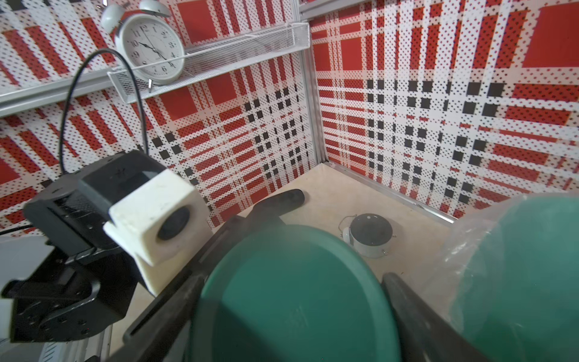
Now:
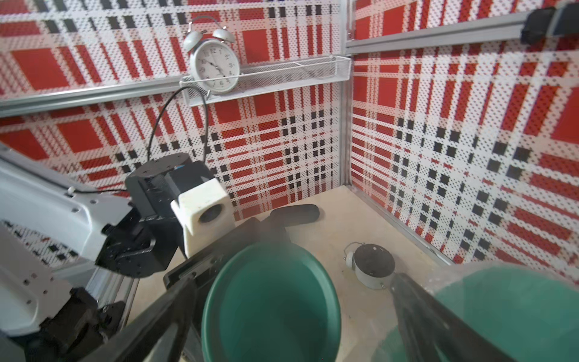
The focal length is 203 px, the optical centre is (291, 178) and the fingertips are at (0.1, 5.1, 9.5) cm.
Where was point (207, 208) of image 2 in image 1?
[166, 217]
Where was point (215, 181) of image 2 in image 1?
[171, 175]
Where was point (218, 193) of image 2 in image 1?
[178, 190]
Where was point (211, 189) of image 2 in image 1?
[165, 186]
